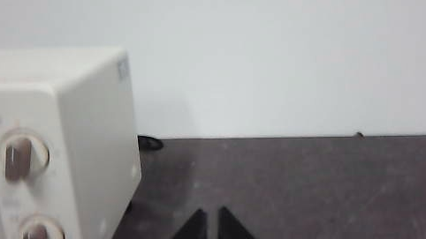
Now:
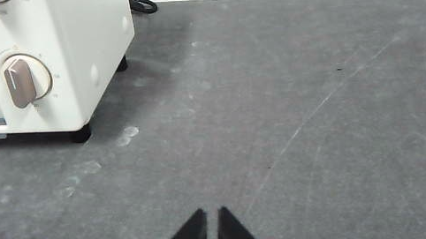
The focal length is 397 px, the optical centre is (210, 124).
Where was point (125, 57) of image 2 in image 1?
[131, 202]
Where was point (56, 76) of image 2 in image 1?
[68, 236]
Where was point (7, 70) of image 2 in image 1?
[26, 234]
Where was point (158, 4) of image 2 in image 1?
[164, 141]
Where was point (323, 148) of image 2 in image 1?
out of view
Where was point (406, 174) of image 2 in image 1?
out of view
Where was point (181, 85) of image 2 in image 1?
hidden
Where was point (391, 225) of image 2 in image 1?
out of view
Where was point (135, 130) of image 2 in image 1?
out of view
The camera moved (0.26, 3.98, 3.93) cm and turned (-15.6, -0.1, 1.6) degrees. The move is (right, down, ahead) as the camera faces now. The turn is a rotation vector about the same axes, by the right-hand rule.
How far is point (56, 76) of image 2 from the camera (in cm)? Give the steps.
In image 1: (68, 236)
Lens distortion: small
Corrected for the turn = (68, 236) rotated by (15.6, 0.1, -1.6) degrees = (76, 129)
Parallax in y = 129 − 76 = 53 px
Pixels from centre = 129 − 124 = 5 px
Depth = (focal length × move down − pixels from centre × move ahead) / parallax = (397 × 3.98 − 5 × 3.93) / 53 = (1580.06 − 19.65) / 53 = 1560.41 / 53 = 29.4 cm
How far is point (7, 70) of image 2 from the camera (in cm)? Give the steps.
In image 1: (26, 234)
Lens distortion: small
Corrected for the turn = (26, 234) rotated by (15.6, 0.1, -1.6) degrees = (35, 128)
Parallax in y = 128 − 70 = 58 px
Pixels from centre = 128 − 124 = 4 px
Depth = (focal length × move down − pixels from centre × move ahead) / parallax = (397 × 3.98 − 4 × 3.93) / 58 = (1580.06 − 15.72) / 58 = 1564.34 / 58 = 27.0 cm
